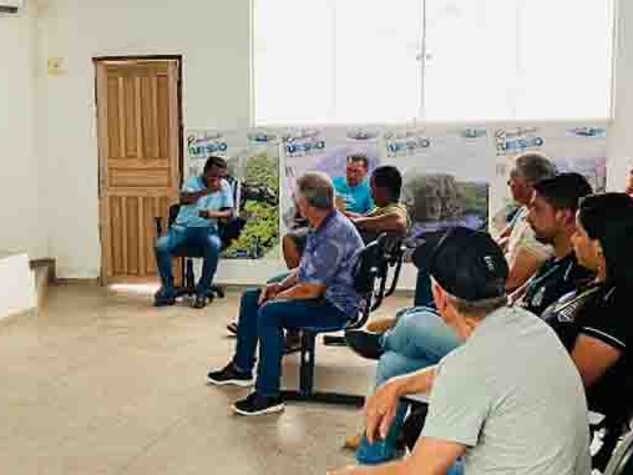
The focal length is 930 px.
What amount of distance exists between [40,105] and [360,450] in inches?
253

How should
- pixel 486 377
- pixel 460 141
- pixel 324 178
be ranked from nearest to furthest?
pixel 486 377 → pixel 324 178 → pixel 460 141

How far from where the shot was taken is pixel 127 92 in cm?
838

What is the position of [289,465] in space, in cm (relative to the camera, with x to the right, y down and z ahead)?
(-11, 95, 387)

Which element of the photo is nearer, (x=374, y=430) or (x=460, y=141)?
(x=374, y=430)

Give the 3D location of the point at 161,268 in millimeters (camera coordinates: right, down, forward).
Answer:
(-1285, 258, 7627)

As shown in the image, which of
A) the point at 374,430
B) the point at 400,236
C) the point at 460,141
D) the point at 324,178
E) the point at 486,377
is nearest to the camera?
the point at 486,377

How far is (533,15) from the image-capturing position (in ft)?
25.6

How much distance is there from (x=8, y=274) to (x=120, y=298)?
126cm

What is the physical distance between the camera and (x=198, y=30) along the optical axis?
8.17 meters

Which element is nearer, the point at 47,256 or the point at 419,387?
the point at 419,387

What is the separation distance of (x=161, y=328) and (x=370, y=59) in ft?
10.1

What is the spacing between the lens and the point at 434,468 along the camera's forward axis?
202 cm

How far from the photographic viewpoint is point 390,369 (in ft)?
11.1

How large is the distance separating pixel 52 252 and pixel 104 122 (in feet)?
4.43

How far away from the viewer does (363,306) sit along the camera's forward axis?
470 centimetres

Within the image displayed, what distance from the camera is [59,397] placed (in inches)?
190

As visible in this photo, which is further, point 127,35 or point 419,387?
point 127,35

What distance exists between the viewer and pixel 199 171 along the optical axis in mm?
8266

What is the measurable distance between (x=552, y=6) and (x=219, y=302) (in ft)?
11.9

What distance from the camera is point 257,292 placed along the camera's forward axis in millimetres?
4887

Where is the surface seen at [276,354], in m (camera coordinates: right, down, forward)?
(-0.20, 0.58, 4.58)

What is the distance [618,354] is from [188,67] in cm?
604
